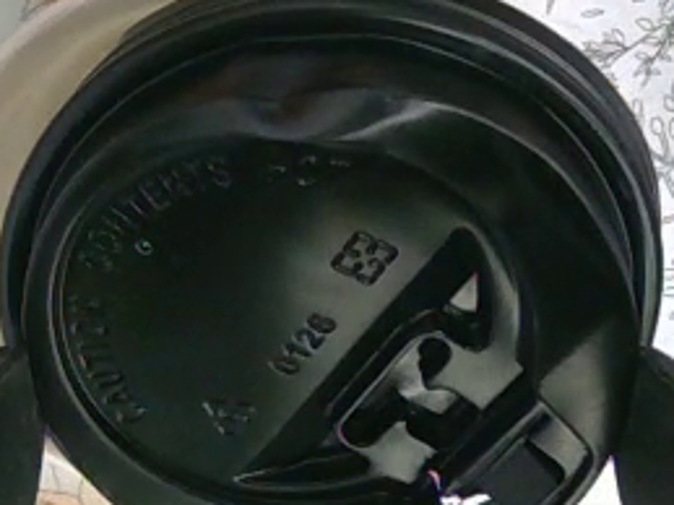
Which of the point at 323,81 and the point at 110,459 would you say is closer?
the point at 323,81

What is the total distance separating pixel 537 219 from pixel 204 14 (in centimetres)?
4.5

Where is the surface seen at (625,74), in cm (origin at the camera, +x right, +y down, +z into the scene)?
(7.7, -4.8, 29.6)

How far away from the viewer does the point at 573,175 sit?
0.125 m

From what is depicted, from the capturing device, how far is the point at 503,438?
13.7 cm

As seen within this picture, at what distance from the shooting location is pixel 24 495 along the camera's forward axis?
13.5 centimetres

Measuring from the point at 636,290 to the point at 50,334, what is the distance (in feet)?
0.231

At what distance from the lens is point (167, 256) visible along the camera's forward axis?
5.10 inches

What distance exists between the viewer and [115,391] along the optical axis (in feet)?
0.454

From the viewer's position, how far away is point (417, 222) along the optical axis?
0.125m

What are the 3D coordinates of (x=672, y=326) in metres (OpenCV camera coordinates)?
(0.096, 0.021, 0.317)

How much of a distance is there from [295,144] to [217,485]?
0.048 m

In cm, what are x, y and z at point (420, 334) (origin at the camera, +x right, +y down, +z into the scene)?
(1.0, 0.9, 13.2)

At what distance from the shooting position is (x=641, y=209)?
13.3cm

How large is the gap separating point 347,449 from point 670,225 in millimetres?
196

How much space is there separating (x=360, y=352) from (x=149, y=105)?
38mm

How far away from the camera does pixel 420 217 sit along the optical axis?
0.125 m

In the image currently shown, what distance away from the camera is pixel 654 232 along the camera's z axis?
5.39 inches

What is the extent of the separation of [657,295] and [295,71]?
0.053 m
